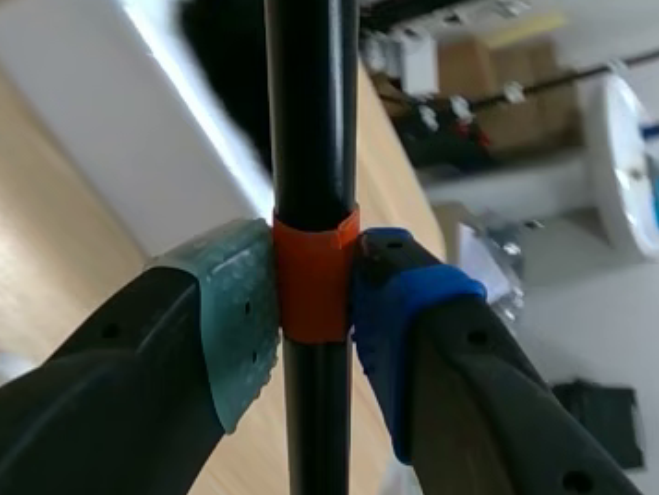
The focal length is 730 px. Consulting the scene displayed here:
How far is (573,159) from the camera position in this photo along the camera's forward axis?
222.4 cm

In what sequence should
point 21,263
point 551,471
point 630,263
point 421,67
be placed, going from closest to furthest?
point 551,471 < point 21,263 < point 421,67 < point 630,263

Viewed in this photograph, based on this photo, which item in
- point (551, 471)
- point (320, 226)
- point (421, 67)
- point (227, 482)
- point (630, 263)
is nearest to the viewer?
point (551, 471)

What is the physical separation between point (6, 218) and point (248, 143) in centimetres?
10.4

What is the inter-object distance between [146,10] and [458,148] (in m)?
2.23

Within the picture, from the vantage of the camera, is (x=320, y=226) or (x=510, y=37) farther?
(x=510, y=37)

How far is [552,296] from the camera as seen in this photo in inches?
98.37

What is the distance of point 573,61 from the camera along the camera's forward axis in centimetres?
251.9

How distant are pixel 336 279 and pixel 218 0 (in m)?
0.23

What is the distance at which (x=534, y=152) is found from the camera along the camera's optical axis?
247.0cm

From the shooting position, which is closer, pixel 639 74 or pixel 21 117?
pixel 21 117

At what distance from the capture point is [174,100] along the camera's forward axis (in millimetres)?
294

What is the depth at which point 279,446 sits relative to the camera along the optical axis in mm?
433

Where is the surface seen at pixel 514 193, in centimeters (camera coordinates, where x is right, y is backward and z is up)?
(60.3, -232.2, 17.8)

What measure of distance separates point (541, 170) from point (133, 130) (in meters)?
2.10

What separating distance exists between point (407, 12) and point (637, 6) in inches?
32.65

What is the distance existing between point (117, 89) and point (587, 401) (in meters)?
2.10

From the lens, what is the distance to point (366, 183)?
0.58 m

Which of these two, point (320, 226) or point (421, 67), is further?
point (421, 67)

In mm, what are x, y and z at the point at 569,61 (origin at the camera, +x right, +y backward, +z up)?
(860, -2520, 666)

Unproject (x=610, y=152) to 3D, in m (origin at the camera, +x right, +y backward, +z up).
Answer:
(0.827, -2.069, 0.280)

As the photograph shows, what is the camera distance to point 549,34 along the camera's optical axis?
7.666ft

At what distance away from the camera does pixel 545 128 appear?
7.912 ft
